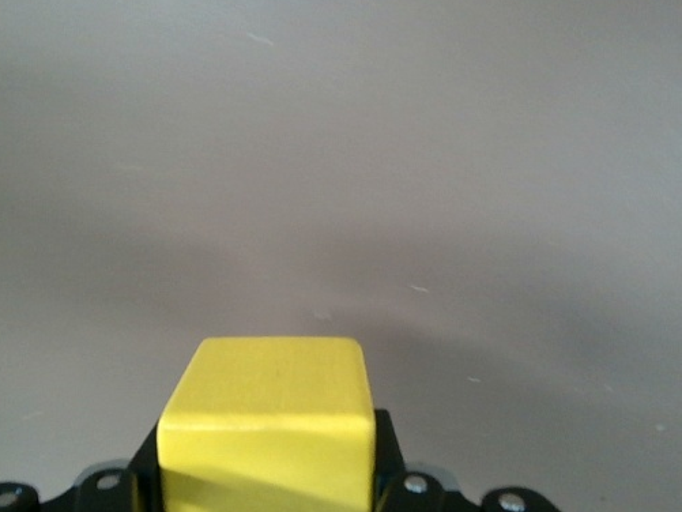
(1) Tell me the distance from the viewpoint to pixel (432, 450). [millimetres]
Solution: 305 millimetres.
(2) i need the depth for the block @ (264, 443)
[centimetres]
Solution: 11.8 centimetres.
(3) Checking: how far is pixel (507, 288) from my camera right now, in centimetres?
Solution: 27.9 centimetres.
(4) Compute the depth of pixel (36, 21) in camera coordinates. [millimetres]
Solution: 256 millimetres.
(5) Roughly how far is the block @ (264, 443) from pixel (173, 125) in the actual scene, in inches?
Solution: 7.7 inches.
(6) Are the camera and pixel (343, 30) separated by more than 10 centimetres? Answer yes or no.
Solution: Yes.
